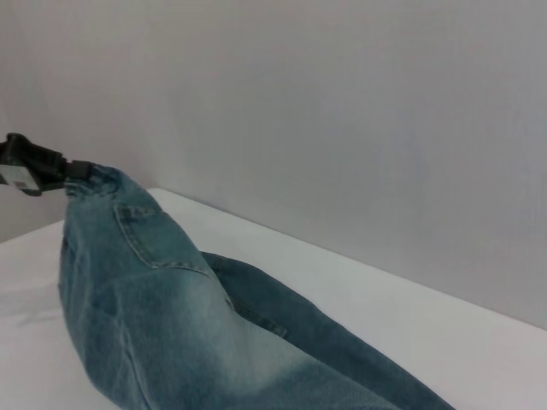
the spot at pixel (323,194) camera distance: 61.6 cm
the spot at pixel (330,147) distance from lens: 57.4 cm
the spot at pixel (323,194) to the spot at pixel (385,262) dist: 10.7 cm
the spot at pixel (385,262)/the spot at pixel (486,148) farther from lens: the spot at pixel (385,262)
point-to-point distance the spot at pixel (486,148)–the spot at pixel (479,250): 10.5 cm
the spot at pixel (488,104) distance to camera: 42.6 cm
3D dist the spot at pixel (426,20) to the spot at pixel (488,104): 8.7 cm
the spot at pixel (426,20) depth estimate: 43.3 cm
